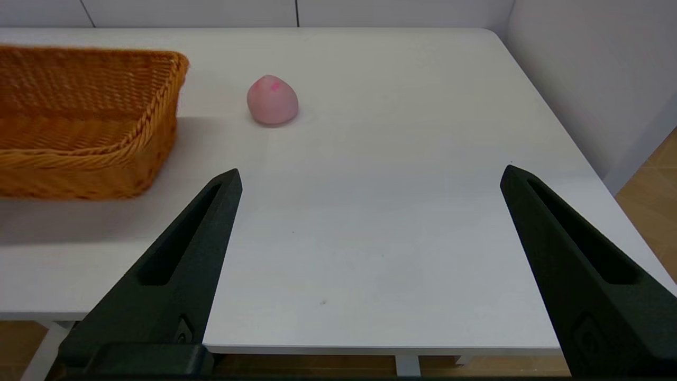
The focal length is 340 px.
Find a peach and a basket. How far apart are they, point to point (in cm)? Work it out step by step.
Peach: pixel (272, 100), depth ≈ 41.4 cm
Basket: pixel (85, 121), depth ≈ 43.0 cm
Offset across the image ≈ 24.3 cm
Depth offset = 43.0 − 41.4 = 1.6 cm
Straight-line distance = √(offset across the image² + depth offset²) = √(24.3² + 1.6²) = 24.4 cm
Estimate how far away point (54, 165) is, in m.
0.277
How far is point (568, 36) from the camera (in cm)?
45.9
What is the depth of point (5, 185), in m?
0.321
